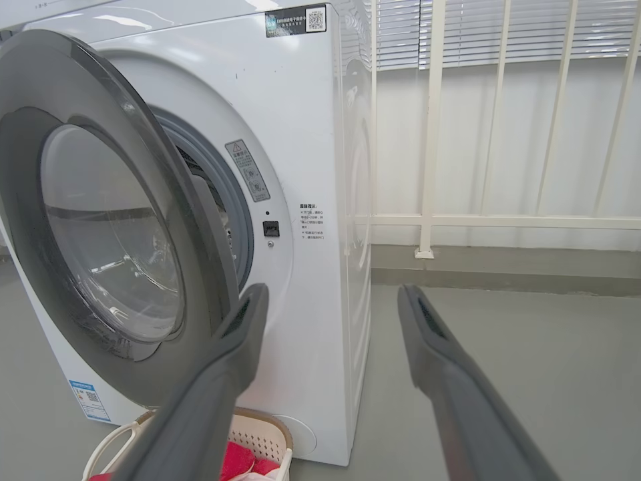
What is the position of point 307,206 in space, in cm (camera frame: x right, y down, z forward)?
(-1.7, -4.2, 40.5)

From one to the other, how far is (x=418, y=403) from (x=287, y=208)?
55.0 centimetres

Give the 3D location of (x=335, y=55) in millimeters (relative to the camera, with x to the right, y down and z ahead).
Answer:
(16, -204, 357)

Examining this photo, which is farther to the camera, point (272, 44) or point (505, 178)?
point (505, 178)

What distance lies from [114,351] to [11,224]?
0.251 metres

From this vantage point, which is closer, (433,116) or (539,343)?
(539,343)

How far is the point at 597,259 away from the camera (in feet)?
3.946

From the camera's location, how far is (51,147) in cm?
43.6

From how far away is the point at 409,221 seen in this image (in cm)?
119.3

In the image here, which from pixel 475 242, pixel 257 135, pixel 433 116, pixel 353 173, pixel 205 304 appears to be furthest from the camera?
pixel 475 242

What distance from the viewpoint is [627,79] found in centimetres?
95.3

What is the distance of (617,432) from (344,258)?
66.9 cm

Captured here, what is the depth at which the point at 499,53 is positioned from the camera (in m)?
1.018

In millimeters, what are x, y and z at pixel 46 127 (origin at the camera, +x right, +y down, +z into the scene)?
(-358, -148, 413)

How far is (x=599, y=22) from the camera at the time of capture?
929 millimetres

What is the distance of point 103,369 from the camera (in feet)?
1.678

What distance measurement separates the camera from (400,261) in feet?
3.946

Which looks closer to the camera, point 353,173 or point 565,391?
point 353,173

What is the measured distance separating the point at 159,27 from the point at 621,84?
1.344 metres

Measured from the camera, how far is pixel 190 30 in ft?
1.204

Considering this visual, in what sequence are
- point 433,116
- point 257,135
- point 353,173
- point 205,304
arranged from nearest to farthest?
point 205,304
point 257,135
point 353,173
point 433,116

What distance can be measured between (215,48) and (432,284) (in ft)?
3.417

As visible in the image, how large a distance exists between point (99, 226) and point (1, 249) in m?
1.579
